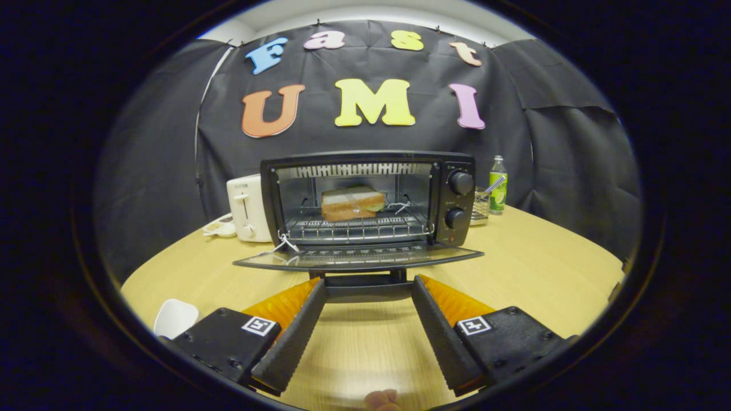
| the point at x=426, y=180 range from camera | 26.0 centimeters |
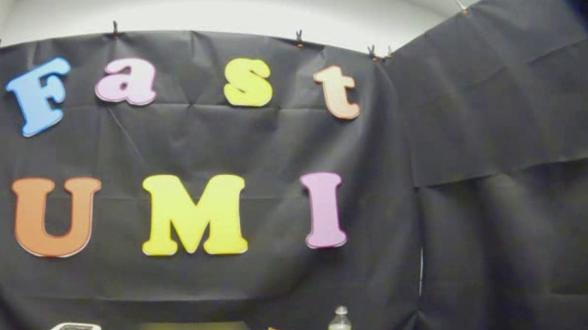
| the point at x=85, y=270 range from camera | 73.9 centimeters |
